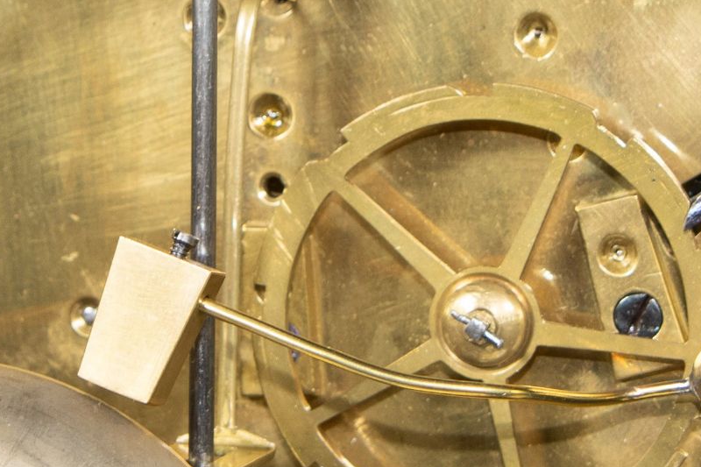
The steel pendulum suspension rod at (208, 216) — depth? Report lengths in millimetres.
321
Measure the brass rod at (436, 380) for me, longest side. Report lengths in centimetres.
6.1
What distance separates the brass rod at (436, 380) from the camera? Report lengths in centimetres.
33.4
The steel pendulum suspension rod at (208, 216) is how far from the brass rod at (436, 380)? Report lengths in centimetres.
3.7
